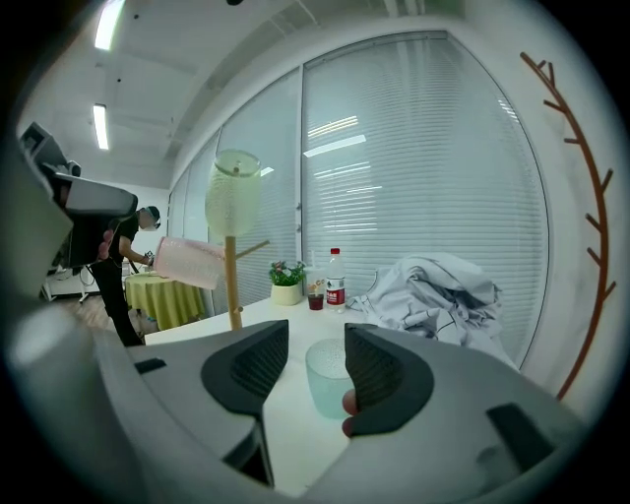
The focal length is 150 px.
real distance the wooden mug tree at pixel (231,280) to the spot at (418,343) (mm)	254
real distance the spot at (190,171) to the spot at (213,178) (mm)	2595
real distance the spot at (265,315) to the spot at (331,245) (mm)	370
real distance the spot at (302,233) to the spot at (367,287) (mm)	367
